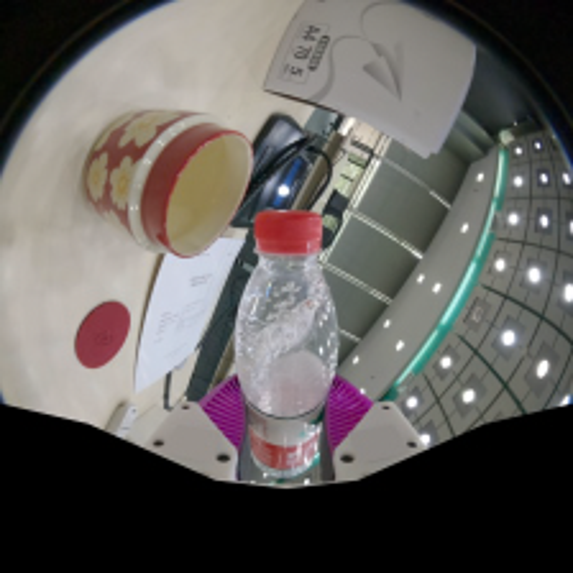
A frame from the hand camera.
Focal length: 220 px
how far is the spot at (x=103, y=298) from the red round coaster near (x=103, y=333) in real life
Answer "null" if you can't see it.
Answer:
4.6 cm.
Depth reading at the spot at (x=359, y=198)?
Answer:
417.9 cm.
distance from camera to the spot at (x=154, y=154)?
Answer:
7.1 cm.
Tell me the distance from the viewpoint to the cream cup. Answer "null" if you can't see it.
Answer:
7.4 cm.
